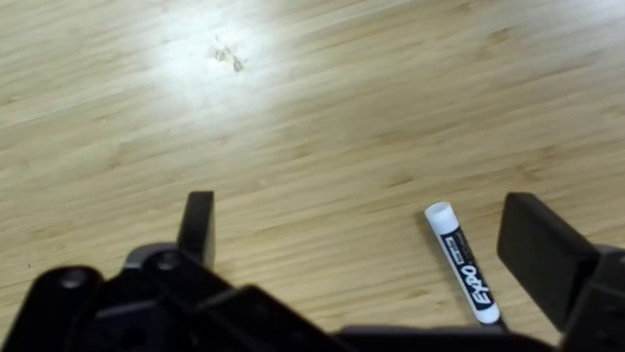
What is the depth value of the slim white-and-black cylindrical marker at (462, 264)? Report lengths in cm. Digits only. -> 39.1
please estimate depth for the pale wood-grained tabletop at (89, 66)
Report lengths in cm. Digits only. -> 37.1
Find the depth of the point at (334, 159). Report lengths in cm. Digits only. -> 39.0
